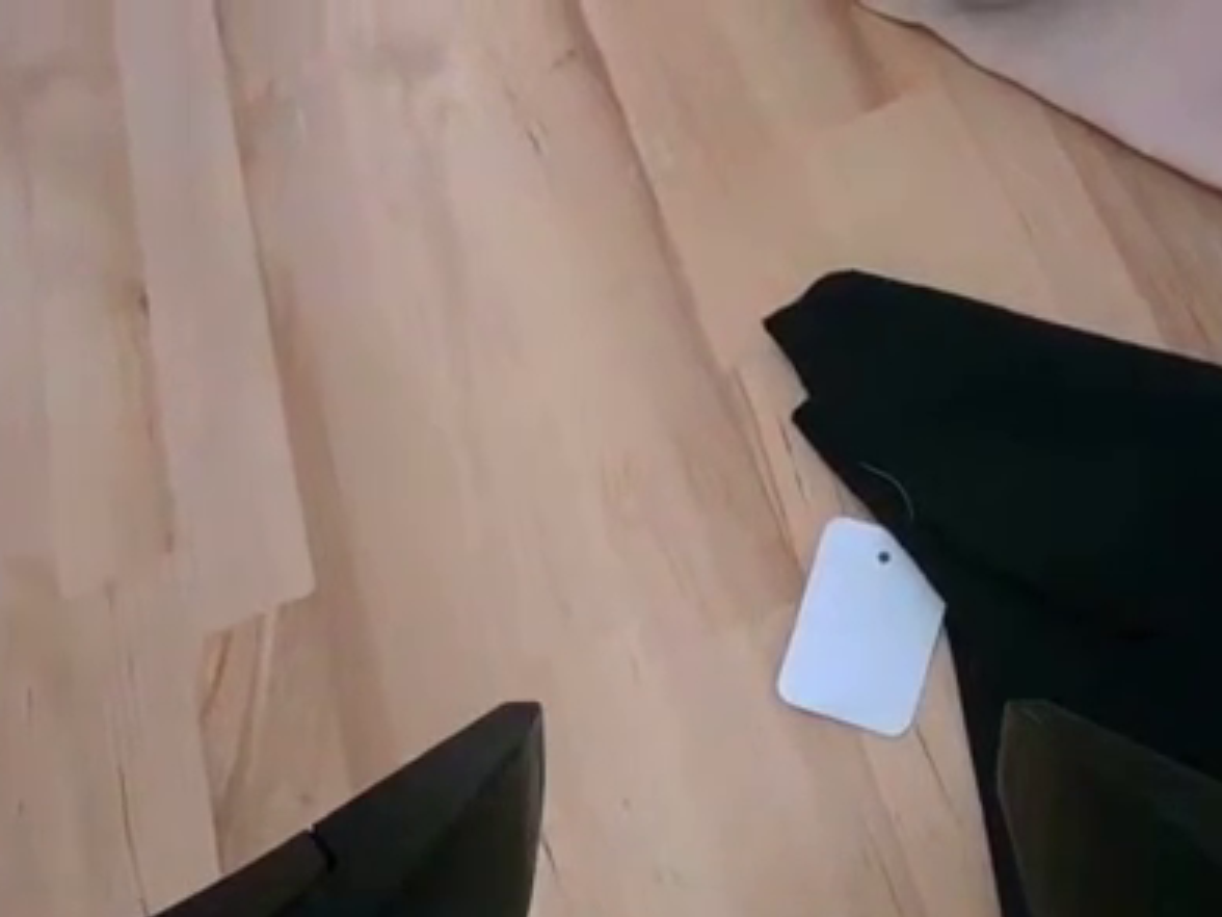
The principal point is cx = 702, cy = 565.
- Relative to the camera, where is the small white tag? Axes are x forward, y right, z up; units are cm.
= [26.4, 4.6, -1.0]
